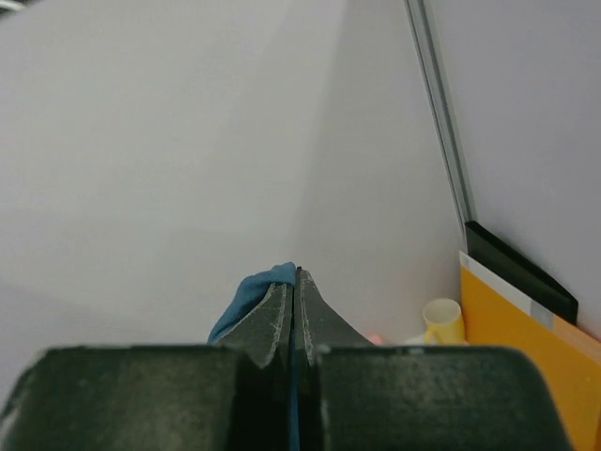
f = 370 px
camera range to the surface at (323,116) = 0.666 m.
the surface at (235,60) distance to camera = 0.615 m.
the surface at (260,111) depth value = 0.651 m.
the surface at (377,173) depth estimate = 0.721 m.
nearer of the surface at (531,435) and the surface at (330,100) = The surface at (531,435).
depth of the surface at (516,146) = 0.528 m.
